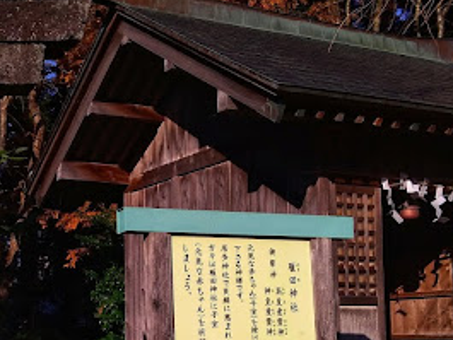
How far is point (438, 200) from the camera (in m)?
8.16
